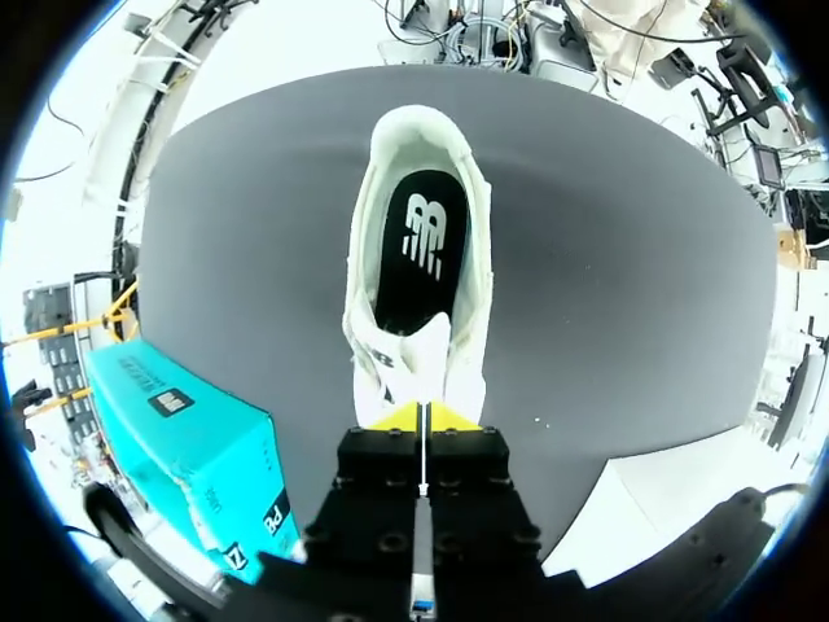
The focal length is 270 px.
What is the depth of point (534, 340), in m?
0.225
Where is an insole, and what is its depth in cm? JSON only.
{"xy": [428, 220], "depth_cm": 18.5}
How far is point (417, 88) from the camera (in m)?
0.213
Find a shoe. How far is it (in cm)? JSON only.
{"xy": [419, 290], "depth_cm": 19.5}
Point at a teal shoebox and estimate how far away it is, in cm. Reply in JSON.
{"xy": [220, 476], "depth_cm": 16.5}
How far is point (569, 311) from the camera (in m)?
0.219
